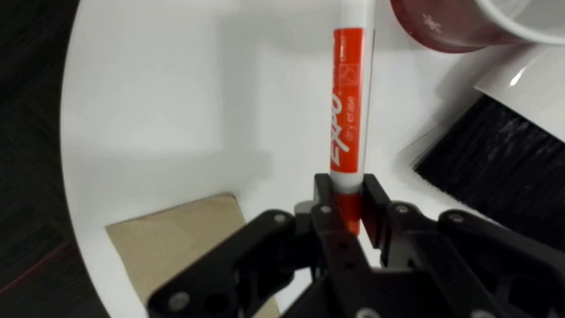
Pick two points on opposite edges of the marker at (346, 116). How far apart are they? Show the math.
True size ≈ 1.6 cm
Edge pixels: (331, 116), (367, 117)
Size in pixels = √((367 - 331)² + (117 - 116)²) = 36 px
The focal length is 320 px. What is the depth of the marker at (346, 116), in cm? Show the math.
Depth = focal length · true size / size in pixels = 320 · 1.6 / 36 = 14.2 cm
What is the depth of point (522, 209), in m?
0.221
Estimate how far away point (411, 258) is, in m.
0.101
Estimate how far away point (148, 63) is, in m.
0.211
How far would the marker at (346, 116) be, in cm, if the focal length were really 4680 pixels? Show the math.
Depth = focal length · true size / size in pixels = 4680 · 1.6 / 36 = 208.0 cm
